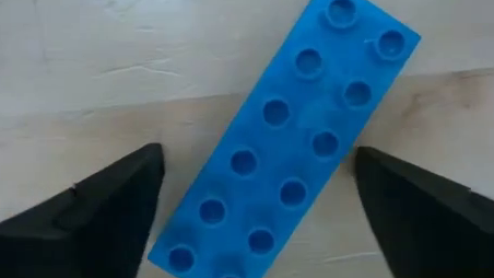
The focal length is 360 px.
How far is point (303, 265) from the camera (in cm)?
10.6
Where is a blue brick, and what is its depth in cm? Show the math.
Pixel: (297, 124)
Edge pixels: (236, 116), (329, 176)
Size in pixels = sqrt((329 - 236)^2 + (176 - 116)^2) = 111 px
Physical size ≈ 3.0 cm
Distance from the camera = focal length * physical size / size in pixels = 360 * 3.0 / 111 = 9.7 cm
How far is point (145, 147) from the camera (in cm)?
10.3
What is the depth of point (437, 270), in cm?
7.1
